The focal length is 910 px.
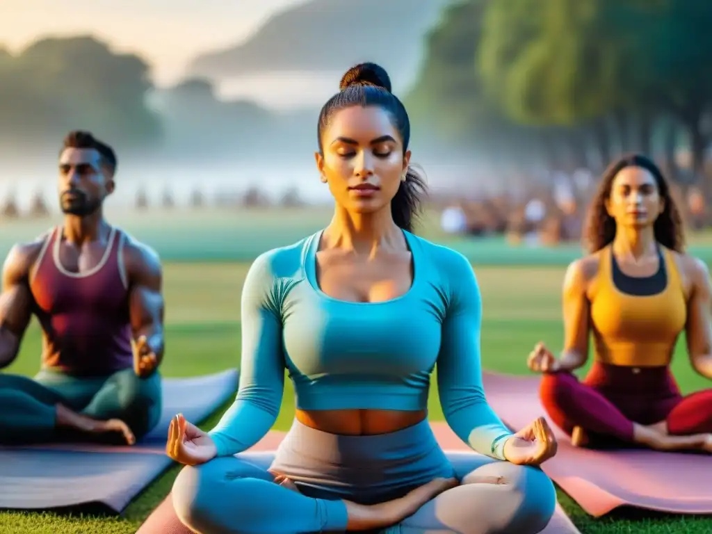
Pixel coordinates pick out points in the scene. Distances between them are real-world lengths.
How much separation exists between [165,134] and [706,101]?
7332 millimetres

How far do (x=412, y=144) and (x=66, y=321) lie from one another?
740 centimetres

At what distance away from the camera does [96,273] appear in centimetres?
361

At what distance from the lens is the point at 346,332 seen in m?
2.24

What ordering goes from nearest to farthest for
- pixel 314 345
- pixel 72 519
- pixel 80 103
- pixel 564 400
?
pixel 314 345 → pixel 72 519 → pixel 564 400 → pixel 80 103

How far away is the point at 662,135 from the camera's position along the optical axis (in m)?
13.0

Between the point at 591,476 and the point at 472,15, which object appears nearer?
the point at 591,476

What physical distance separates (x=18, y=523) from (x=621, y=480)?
6.40 feet

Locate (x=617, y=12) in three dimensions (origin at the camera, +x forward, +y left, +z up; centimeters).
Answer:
(1238, -356, 347)

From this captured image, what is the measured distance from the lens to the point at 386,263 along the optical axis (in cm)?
237

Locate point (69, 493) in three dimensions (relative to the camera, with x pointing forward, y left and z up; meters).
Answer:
(2.95, 0.93, -0.73)

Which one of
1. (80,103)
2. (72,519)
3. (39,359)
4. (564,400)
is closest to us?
(72,519)

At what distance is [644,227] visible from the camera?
11.6ft

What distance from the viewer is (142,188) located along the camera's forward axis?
11.6 meters

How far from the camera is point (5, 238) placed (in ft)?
35.8

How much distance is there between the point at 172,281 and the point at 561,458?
6.68 metres

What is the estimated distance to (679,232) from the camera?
3664 mm

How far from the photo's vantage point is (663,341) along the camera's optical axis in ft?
11.4

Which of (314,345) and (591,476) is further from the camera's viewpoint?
(591,476)

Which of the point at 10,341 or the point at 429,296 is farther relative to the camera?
the point at 10,341

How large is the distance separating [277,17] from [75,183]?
27.0 ft

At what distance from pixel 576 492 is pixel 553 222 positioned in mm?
9041

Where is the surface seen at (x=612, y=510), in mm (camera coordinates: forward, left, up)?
(2822, -797, -756)
